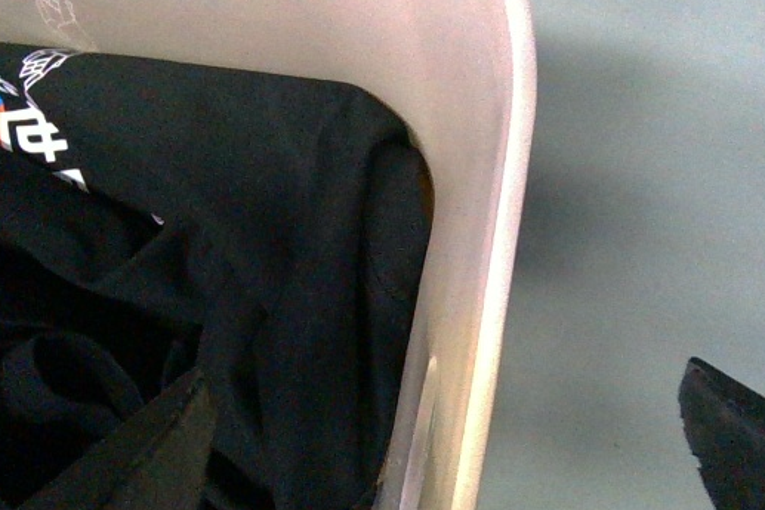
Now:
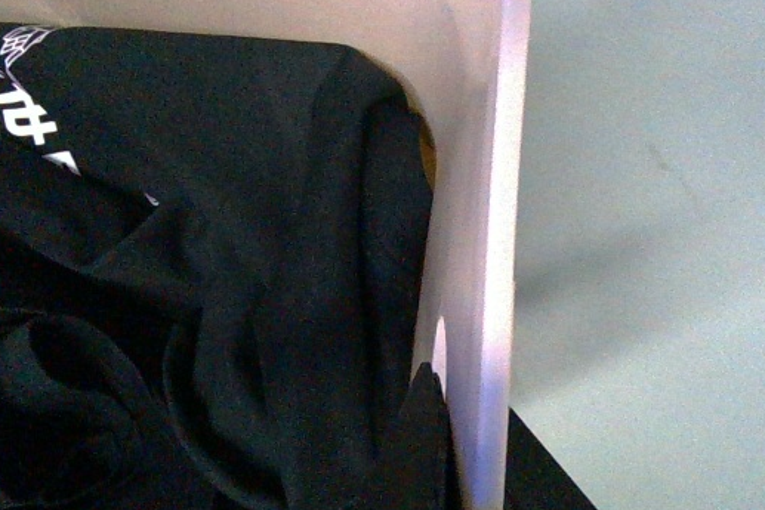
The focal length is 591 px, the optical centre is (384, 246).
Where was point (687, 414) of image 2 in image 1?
hidden
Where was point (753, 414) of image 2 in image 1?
out of view
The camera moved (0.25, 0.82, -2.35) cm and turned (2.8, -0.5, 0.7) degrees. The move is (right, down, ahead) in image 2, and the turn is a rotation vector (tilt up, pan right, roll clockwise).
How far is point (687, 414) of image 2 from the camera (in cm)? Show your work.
In image 1: hidden, so can't triangulate
Depth by eye ~ 33.3 cm
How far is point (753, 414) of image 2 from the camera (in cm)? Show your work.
In image 1: out of view, so can't triangulate
Depth by eye ~ 33.1 cm
